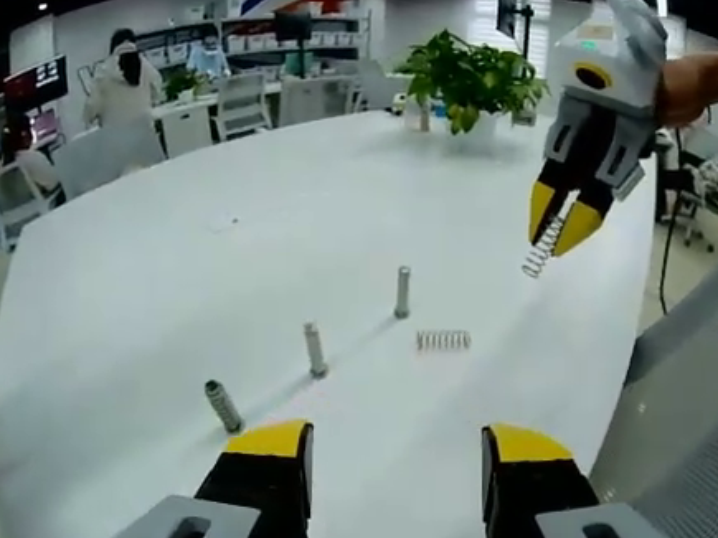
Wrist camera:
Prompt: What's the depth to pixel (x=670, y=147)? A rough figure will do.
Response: 203 centimetres

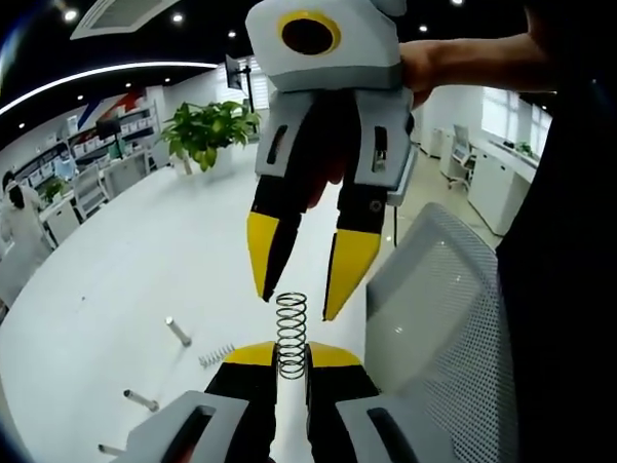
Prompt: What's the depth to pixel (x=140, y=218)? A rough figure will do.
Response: 57 centimetres

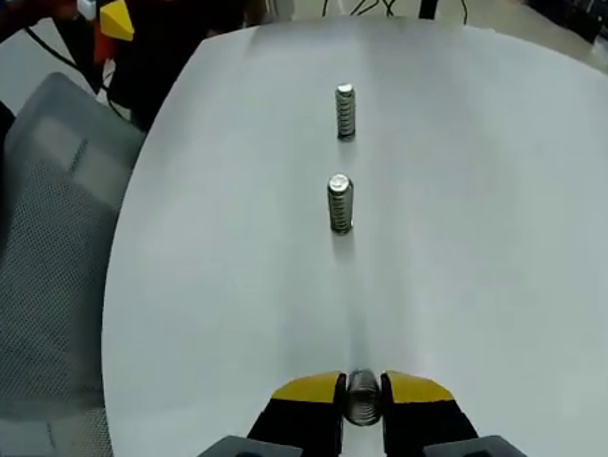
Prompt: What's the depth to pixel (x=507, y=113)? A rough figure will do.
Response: 24 centimetres

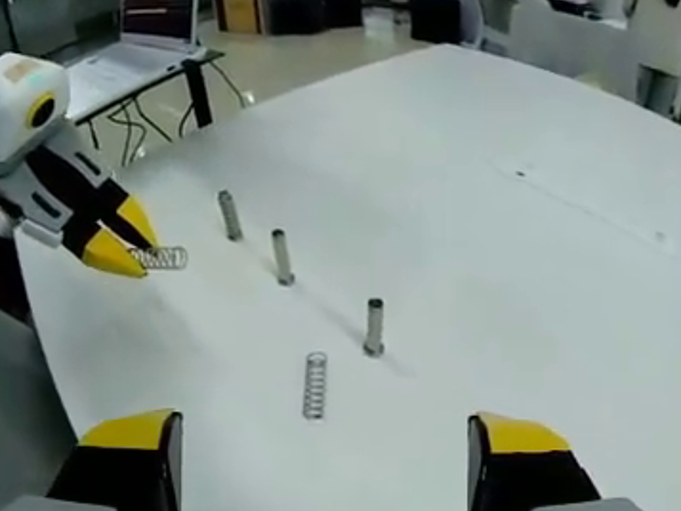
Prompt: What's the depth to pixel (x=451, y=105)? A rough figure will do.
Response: 69 centimetres

